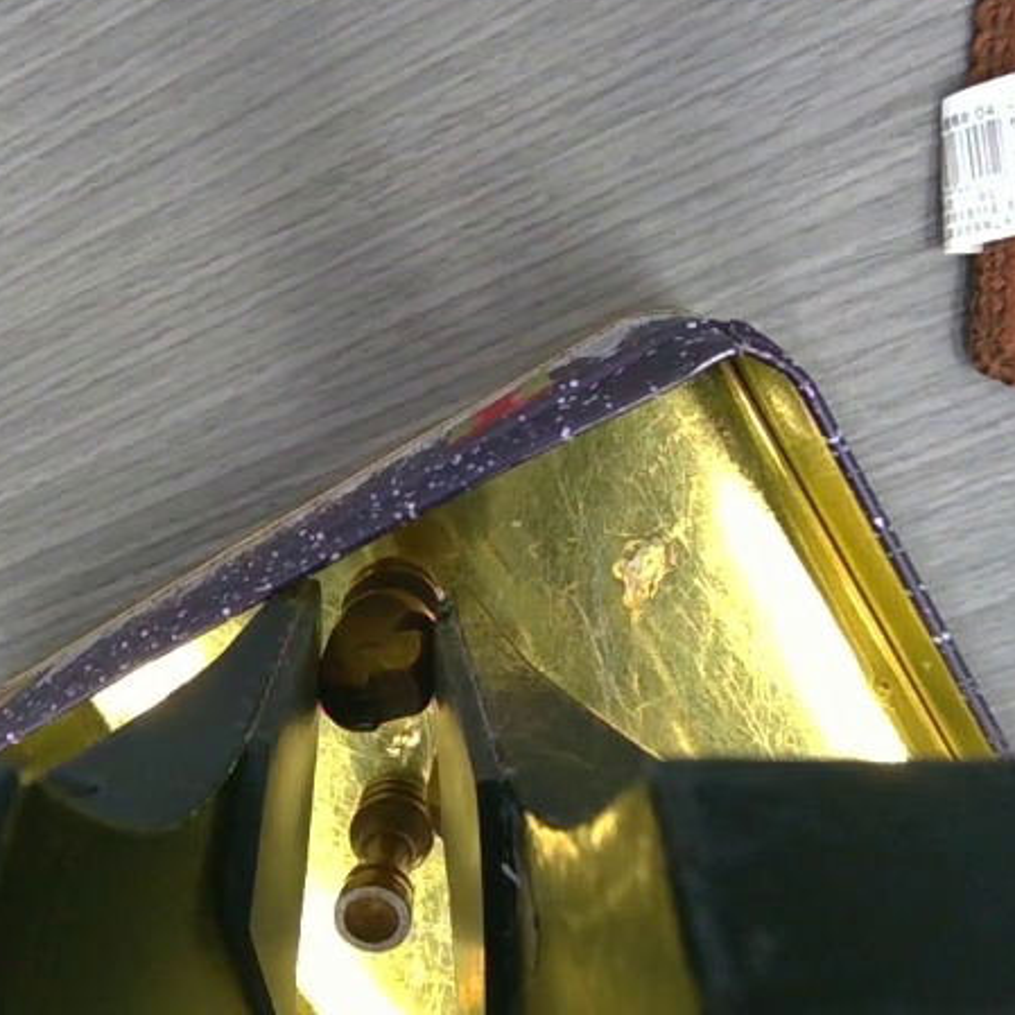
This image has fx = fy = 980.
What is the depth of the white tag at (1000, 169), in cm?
14.9
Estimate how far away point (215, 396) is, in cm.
18.5
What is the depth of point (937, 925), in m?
0.03
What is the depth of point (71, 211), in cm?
18.0
